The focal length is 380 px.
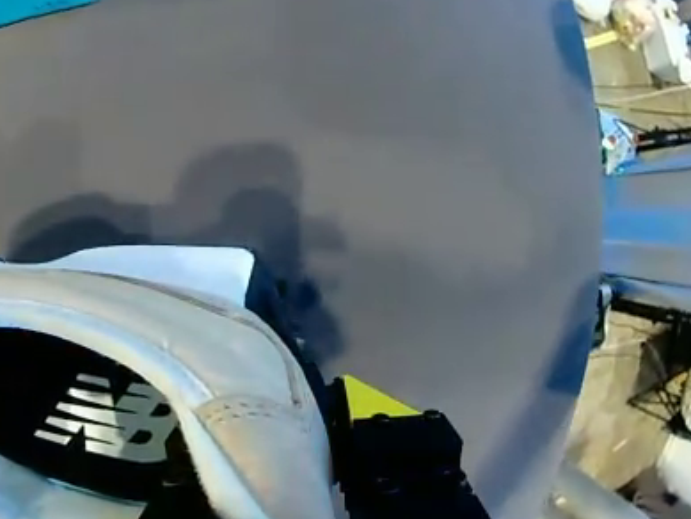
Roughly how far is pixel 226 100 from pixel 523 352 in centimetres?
43.0

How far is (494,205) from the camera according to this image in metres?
0.38

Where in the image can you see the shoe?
(105,317)

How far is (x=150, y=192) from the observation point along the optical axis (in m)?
0.31

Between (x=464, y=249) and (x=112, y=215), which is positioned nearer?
(x=112, y=215)

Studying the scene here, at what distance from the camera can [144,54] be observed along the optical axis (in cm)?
28.8

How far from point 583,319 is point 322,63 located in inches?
17.84

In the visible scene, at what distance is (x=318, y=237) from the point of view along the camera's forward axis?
34.5cm

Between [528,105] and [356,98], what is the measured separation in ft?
0.71

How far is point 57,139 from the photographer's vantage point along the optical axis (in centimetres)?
27.6

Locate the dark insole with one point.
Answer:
(52, 413)

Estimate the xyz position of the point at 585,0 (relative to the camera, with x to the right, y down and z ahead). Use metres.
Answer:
(1.160, -1.160, 1.167)

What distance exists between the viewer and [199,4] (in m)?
0.29

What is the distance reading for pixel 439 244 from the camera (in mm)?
372

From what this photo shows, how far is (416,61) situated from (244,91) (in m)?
0.18

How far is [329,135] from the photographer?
33.7 cm

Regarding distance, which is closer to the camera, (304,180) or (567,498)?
(304,180)

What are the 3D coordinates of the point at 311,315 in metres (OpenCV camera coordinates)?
(-0.031, 0.053, 0.351)
